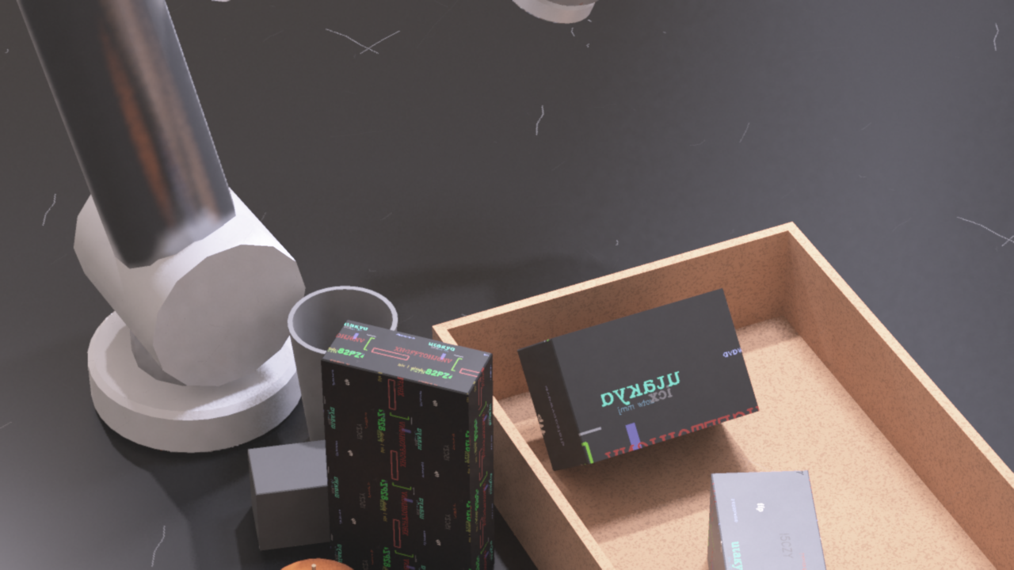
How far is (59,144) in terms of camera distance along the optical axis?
7.499 ft

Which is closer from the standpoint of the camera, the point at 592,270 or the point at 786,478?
the point at 786,478

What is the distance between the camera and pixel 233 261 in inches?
76.68

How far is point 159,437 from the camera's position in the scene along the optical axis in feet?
6.59

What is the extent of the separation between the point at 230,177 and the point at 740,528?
0.56m

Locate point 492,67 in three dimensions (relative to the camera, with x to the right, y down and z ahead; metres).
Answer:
(-0.011, -0.163, 2.360)

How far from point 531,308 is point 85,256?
0.29m

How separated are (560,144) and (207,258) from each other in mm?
422

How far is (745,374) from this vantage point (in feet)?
6.48

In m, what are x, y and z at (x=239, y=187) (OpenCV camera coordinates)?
(-0.190, -0.070, 2.244)

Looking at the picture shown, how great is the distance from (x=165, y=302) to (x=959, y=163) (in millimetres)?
635

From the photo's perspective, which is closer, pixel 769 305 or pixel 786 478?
pixel 786 478

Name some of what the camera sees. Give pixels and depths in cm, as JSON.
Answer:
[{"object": "box", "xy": [408, 451], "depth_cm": 184.8}]

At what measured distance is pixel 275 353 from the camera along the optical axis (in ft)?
6.59

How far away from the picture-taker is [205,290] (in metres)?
1.95

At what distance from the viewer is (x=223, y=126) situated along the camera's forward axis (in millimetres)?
2303

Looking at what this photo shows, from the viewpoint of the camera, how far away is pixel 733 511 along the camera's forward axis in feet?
6.12

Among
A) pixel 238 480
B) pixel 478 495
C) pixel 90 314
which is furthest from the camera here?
pixel 90 314
